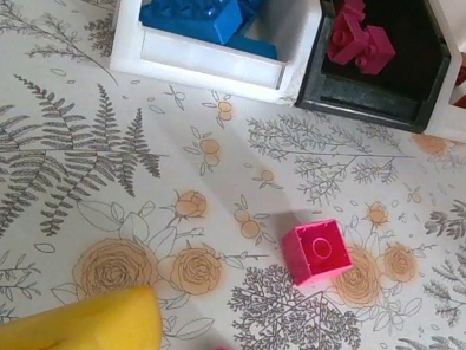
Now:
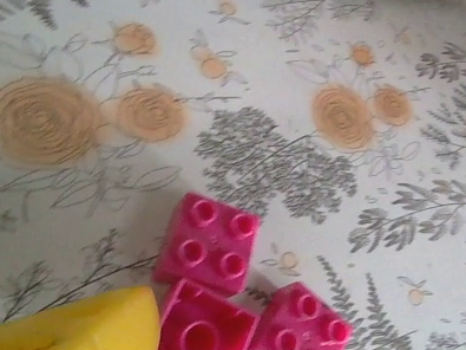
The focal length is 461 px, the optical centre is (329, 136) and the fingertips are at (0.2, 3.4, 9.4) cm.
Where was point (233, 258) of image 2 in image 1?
out of view
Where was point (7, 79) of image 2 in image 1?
[94, 240]
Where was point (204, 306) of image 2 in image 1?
out of view
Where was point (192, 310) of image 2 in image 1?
out of view
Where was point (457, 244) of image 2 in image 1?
out of view
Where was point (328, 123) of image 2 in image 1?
[341, 279]
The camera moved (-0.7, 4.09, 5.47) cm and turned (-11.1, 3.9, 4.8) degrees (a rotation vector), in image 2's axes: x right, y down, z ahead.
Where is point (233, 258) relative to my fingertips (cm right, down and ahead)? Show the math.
Same point in image 1: out of view, so can't triangulate
Depth by eye ≈ 17.4 cm
Right of the camera = (x - centre x) * depth / focal length = (233 - 329) * 17.4 / 461 = -3.6 cm
Down from the camera = (y - centre y) * depth / focal length = (258 - 136) * 17.4 / 461 = 4.6 cm
Offset = (right, down, depth) - fingertips = (-3.6, 4.6, 17.4) - (0.2, 3.4, 9.4) = (-3.8, 1.2, 8.0) cm
Would closing now pinch that exact spot? no
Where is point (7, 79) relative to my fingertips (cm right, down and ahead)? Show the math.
Same point in image 1: (94, 240)
Lens distortion: small
Corrected for the turn = (94, 240) rotated by (11.1, -3.9, -4.8) degrees = (67, 172)
Parallax in y = 172 - 79 = 93 px
Pixels from centre = 172 - 136 = 36 px
Depth = (focal length * move down - pixels from centre * move ahead) / parallax = (461 * 4.09 - 36 * 5.47) / 93 = (1885.49 - 196.92) / 93 = 1688.57 / 93 = 18.2 cm
Right of the camera ≈ -12.9 cm
Down from the camera ≈ -2.3 cm
Offset = (right, down, depth) - fingertips = (-12.9, -2.3, 18.2) - (0.2, 3.4, 9.4) = (-13.1, -5.7, 8.8) cm
Would closing now pinch that exact spot? no
